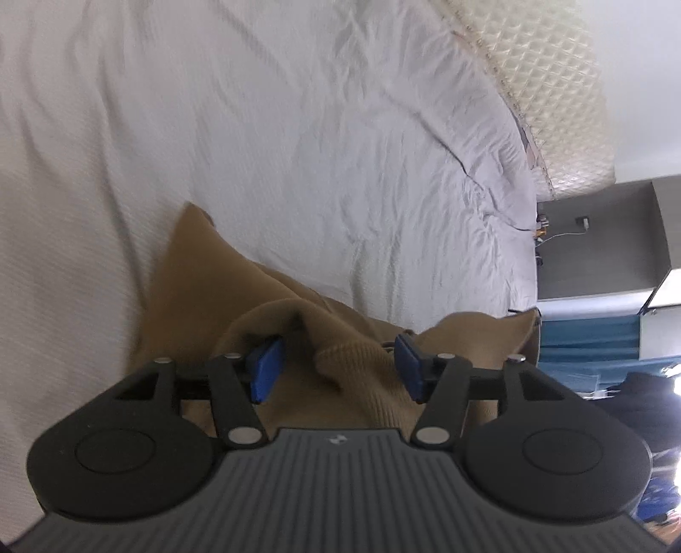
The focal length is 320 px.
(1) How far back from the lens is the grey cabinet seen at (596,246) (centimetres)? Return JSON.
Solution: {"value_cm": 145.8}
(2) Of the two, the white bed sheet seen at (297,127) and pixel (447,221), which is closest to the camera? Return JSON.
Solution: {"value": "white bed sheet seen at (297,127)"}
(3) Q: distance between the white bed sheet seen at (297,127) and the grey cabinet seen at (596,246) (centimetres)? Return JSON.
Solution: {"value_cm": 192.2}
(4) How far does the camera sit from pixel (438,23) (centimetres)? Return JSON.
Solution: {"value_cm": 47.3}
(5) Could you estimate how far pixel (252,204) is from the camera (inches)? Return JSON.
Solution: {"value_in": 12.7}
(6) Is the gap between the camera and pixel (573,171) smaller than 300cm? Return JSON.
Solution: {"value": true}
